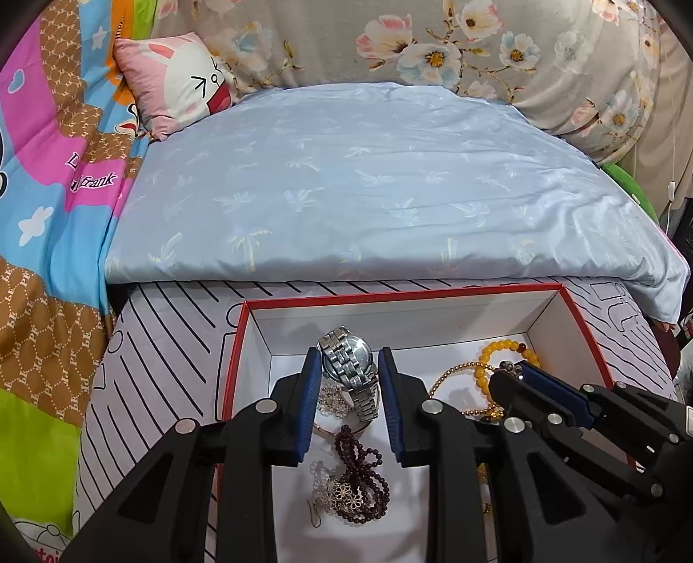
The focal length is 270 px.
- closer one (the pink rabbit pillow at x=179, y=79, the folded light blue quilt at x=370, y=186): The folded light blue quilt
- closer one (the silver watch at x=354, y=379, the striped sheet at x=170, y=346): The silver watch
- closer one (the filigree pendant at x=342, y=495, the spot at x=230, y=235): The filigree pendant at x=342, y=495
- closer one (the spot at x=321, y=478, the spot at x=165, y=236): The spot at x=321, y=478
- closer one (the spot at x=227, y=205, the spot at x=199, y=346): The spot at x=199, y=346
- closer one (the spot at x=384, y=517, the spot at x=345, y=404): The spot at x=384, y=517
